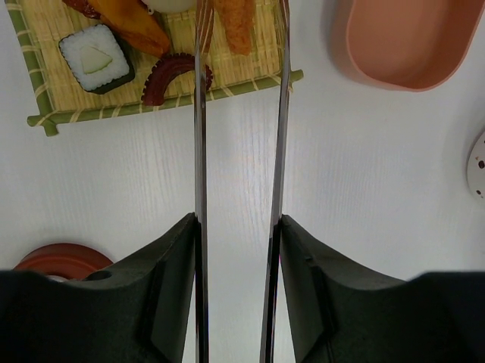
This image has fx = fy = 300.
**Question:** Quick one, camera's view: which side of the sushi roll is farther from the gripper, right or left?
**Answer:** left

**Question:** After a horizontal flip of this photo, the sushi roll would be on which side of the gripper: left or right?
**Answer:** right

